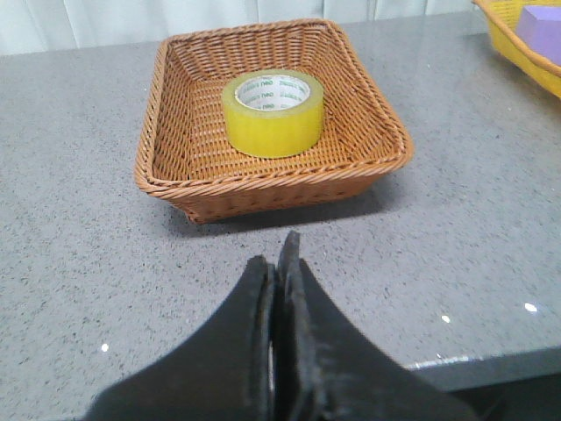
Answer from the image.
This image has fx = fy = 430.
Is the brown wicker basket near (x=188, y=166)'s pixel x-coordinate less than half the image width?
Yes.
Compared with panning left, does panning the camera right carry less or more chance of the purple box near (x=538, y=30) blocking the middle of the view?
More.
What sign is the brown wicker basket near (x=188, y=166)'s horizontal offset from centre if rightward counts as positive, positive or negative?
Negative.
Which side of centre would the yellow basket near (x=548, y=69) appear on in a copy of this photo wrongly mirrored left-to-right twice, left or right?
Right.
